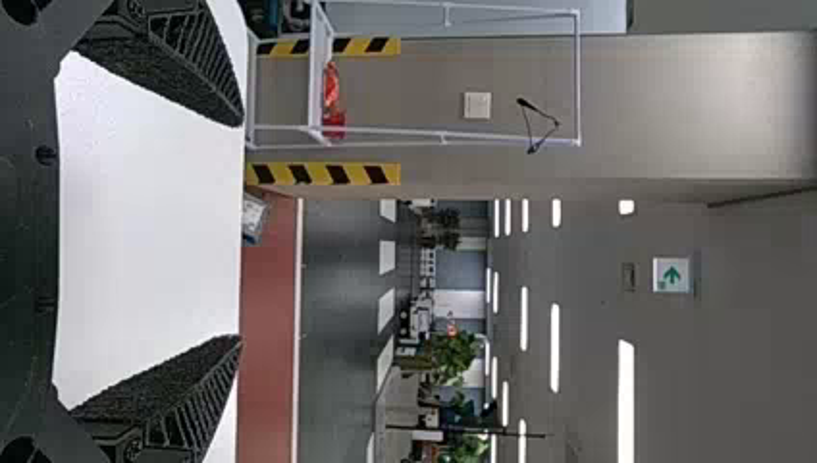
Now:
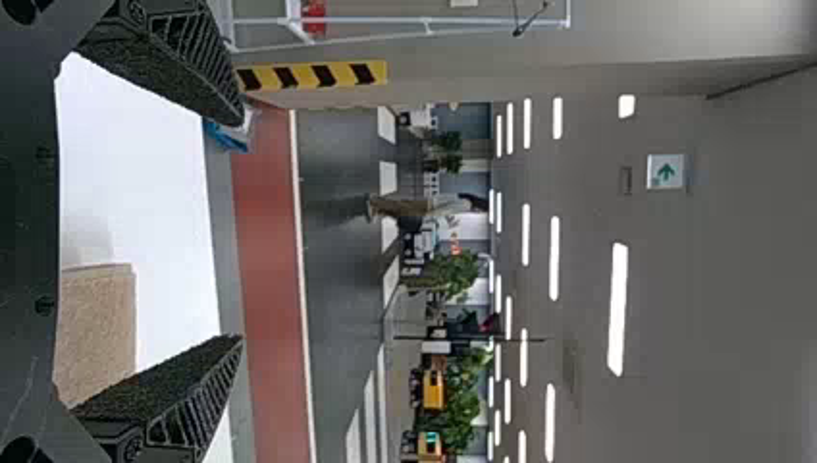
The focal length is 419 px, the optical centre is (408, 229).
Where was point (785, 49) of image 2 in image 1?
[784, 173]
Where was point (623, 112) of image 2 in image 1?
[623, 211]
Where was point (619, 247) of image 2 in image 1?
[625, 345]
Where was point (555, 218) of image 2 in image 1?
[556, 306]
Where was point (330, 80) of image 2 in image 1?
[344, 179]
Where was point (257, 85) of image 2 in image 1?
[271, 180]
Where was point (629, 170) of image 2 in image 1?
[631, 267]
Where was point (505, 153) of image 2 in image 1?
[503, 234]
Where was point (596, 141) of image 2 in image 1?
[596, 234]
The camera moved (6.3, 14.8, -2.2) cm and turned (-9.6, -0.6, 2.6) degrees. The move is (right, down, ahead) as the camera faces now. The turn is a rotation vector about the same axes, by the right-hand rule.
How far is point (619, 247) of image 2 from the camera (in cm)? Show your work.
In image 1: (625, 345)
Lens distortion: small
Without the rotation = (625, 345) rotated by (9.6, 0.6, -2.6) degrees = (627, 263)
Shift in y = 263 - 247 = 16 px
Pixels from centre = 263 - 229 = 34 px
Depth = (focal length × move down - pixels from centre × move ahead) / shift = (419 × 14.8 - 34 × (-2.2)) / 16 = (6201.2 - (-74.8)) / 16 = 6276 / 16 = 392.2 cm
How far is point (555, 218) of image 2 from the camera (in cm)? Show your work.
In image 1: (556, 306)
Lens distortion: small
Without the rotation = (556, 306) rotated by (9.6, 0.6, -2.6) degrees = (560, 228)
Shift in y = 228 - 218 = 10 px
Pixels from centre = 228 - 229 = -1 px
Depth = (focal length × move down - pixels from centre × move ahead) / shift = (419 × 14.8 - (-1) × (-2.2)) / 10 = (6201.2 - 2.2) / 10 = 6199 / 10 = 619.9 cm
